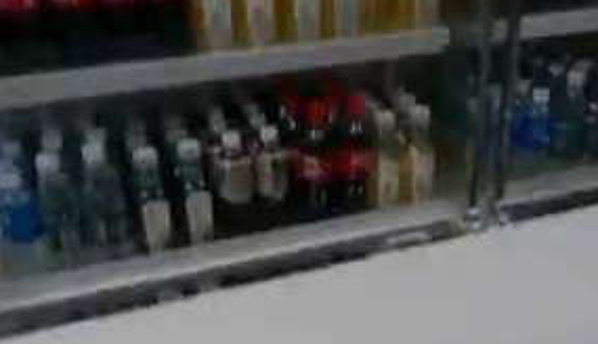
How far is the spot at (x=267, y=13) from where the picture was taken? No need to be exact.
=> 114 centimetres
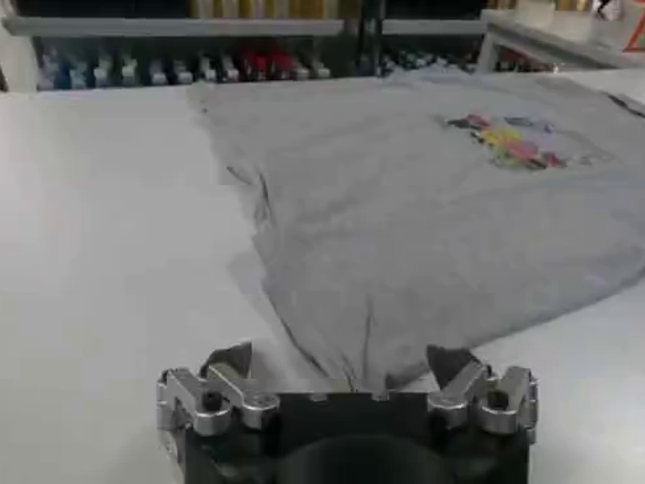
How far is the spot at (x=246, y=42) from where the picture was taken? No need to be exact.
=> 140 centimetres
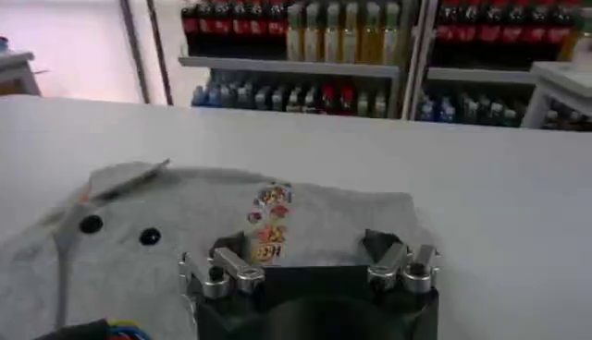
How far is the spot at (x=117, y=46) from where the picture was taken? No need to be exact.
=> 198 centimetres
